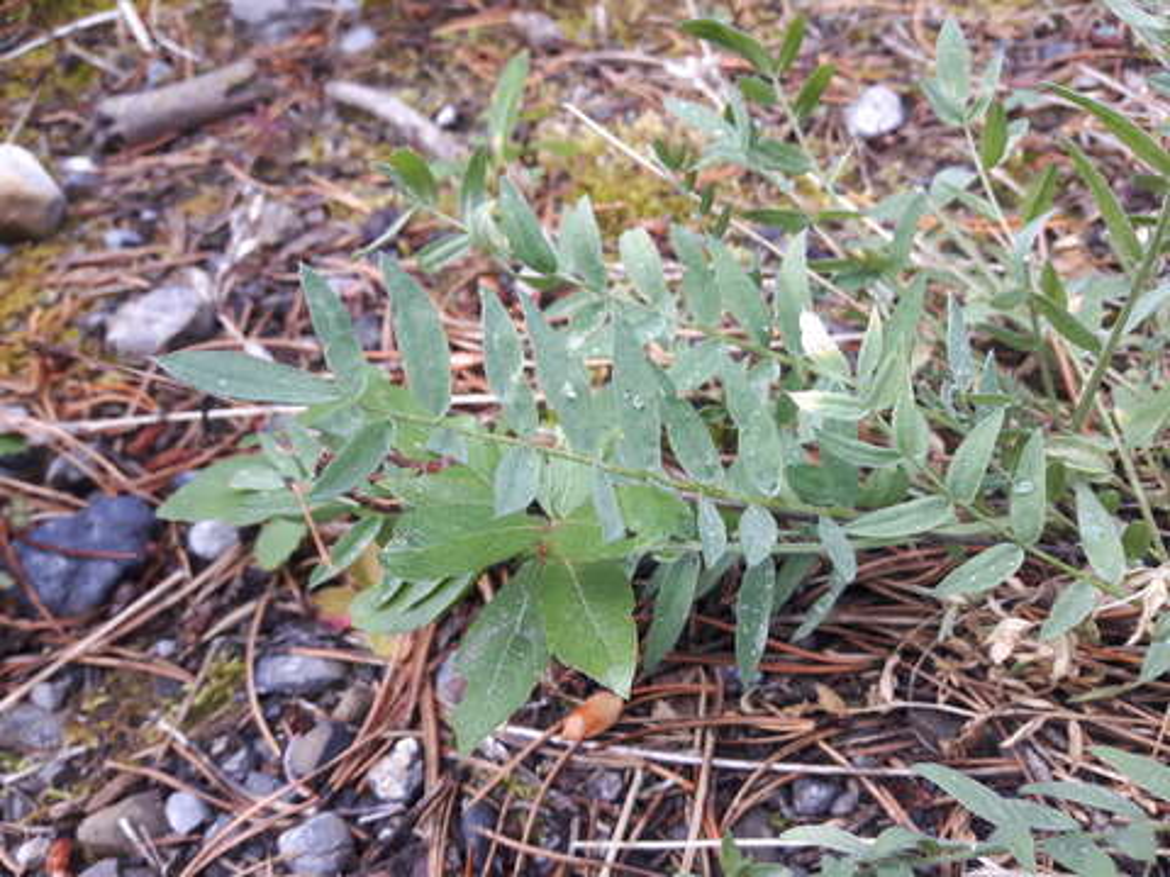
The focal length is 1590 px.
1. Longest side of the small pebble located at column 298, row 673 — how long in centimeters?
1.9 centimetres.
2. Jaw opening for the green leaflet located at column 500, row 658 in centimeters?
1.6 centimetres.
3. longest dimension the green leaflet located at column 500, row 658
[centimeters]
3.7 centimetres.
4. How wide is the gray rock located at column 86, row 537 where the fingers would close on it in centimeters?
2.1 centimetres.
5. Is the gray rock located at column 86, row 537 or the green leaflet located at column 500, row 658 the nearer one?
The green leaflet.
